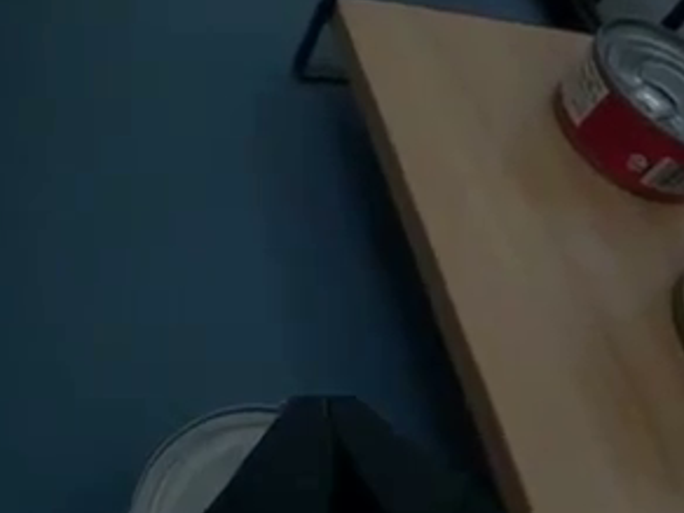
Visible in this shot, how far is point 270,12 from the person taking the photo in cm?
41.4

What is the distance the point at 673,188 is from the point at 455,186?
10.9cm

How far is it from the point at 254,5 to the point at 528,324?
23.3cm

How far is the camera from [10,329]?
0.247 metres

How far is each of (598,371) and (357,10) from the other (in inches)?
7.58

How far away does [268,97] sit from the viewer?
372 mm

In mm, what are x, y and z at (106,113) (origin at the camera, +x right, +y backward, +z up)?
(-102, -324, 62)

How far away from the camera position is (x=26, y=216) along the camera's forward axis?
0.907 feet

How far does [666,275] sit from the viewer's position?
1.100 feet

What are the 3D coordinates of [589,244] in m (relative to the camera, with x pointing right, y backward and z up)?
(0.099, -0.327, 0.004)

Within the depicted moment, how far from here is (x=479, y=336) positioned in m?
0.273

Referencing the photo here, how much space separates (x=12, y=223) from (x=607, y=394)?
0.225 m

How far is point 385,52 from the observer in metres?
0.348

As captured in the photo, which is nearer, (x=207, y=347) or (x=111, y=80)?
(x=207, y=347)

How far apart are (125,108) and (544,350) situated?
200mm

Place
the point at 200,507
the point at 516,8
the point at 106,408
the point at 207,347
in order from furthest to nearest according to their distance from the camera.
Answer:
the point at 516,8, the point at 207,347, the point at 106,408, the point at 200,507

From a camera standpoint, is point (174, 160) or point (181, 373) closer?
point (181, 373)

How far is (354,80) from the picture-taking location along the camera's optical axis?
1.114 feet

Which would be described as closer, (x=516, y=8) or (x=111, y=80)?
(x=111, y=80)

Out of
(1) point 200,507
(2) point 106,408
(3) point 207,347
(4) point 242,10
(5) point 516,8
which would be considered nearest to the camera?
(1) point 200,507

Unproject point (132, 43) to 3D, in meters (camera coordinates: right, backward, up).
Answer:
(-0.100, -0.357, 0.101)

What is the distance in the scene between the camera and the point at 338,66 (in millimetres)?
404

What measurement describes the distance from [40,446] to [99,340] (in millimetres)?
44
